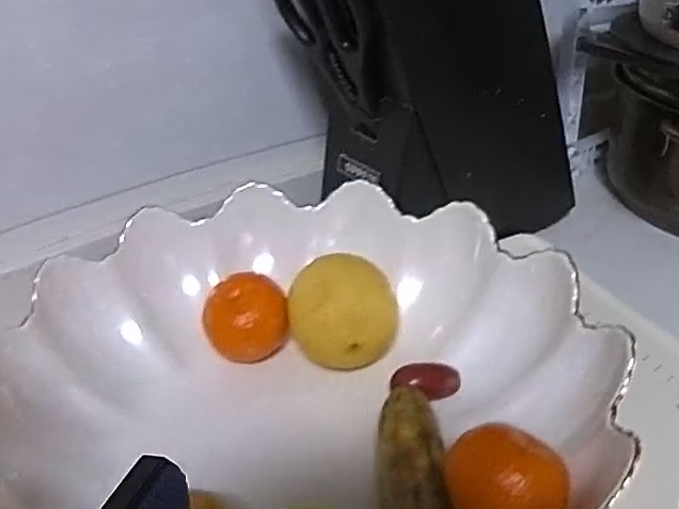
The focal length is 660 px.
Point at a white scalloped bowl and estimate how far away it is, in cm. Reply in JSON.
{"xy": [113, 376], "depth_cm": 30.5}
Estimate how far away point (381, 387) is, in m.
0.323
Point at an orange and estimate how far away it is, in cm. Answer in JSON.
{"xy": [510, 486], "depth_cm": 22.1}
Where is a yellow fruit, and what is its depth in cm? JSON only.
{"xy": [345, 317], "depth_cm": 30.7}
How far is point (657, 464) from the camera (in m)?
0.296
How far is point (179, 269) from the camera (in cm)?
34.0
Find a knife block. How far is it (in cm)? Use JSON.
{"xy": [469, 115], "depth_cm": 37.2}
